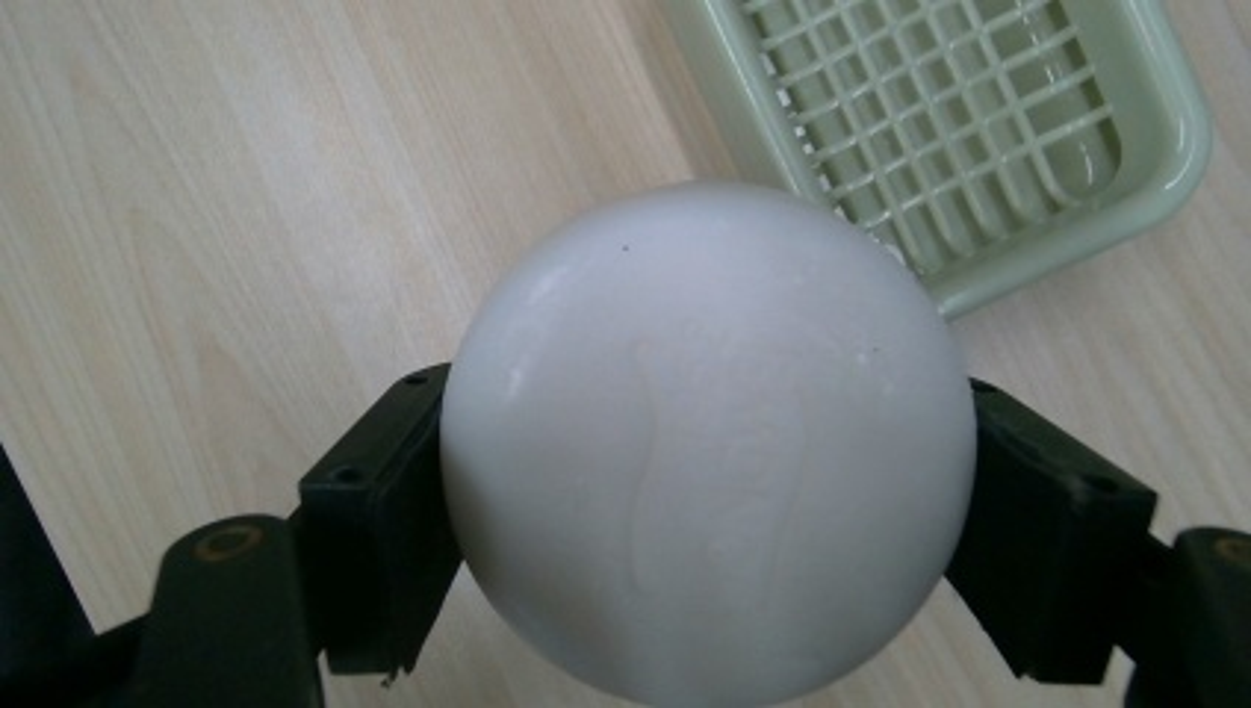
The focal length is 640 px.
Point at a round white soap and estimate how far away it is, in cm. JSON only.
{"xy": [709, 443], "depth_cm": 6.6}
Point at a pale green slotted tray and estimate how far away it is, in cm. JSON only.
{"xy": [986, 125], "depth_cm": 15.5}
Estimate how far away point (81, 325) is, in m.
0.183
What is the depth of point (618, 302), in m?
0.067
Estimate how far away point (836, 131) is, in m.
0.158
